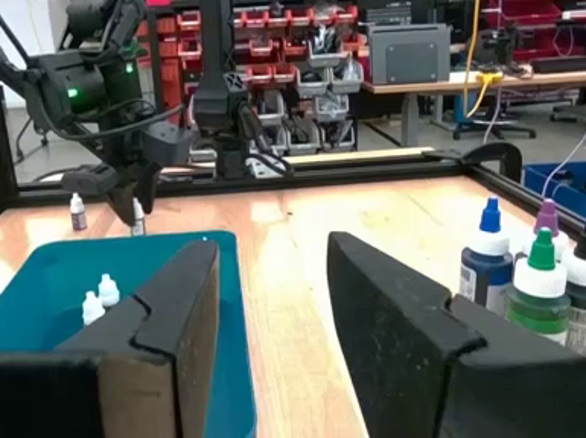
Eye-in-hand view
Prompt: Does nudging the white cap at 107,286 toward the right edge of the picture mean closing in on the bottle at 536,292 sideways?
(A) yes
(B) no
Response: A

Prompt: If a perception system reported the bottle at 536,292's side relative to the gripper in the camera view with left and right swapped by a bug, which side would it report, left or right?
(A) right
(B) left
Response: B

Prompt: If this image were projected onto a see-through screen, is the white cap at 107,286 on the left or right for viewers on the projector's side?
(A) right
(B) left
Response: B

